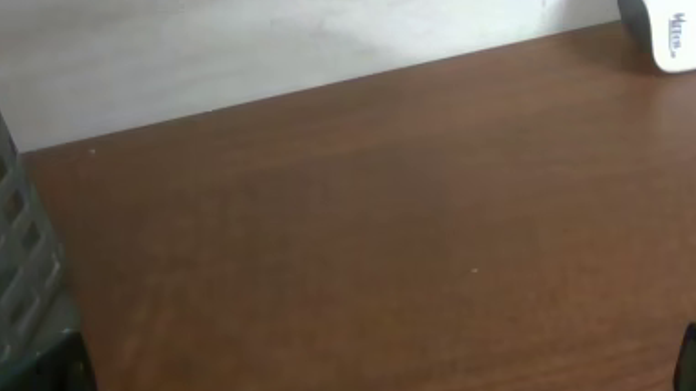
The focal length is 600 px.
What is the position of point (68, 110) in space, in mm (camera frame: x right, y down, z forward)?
(-312, -96, 681)

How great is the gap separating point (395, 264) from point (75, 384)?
28.8cm

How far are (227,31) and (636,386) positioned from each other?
505 mm

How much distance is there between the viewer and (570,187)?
389mm

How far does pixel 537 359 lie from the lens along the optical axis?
29.0 cm

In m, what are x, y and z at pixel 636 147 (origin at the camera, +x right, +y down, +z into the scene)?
(0.204, -0.034, 0.403)

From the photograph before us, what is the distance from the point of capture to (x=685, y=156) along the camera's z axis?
37.9 centimetres

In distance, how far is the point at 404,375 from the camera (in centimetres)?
30.6

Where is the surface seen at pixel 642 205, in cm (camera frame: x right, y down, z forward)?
(18.2, 0.6, 35.5)

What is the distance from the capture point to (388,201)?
43.2 cm

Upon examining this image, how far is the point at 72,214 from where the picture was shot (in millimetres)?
548

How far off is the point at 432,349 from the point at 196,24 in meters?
0.443

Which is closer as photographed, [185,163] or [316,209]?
[316,209]

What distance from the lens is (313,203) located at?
0.457m

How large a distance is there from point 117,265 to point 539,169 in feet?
1.043

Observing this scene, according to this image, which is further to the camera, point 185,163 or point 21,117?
point 21,117

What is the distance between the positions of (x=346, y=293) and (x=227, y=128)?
0.983 ft

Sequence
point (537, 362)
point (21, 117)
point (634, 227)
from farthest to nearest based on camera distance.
point (21, 117) → point (634, 227) → point (537, 362)

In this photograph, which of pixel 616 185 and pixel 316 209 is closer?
pixel 616 185

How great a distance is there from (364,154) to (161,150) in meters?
0.230

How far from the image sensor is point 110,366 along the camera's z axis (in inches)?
14.57

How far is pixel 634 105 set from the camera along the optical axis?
446mm

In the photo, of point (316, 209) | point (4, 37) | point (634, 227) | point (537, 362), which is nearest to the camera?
point (537, 362)
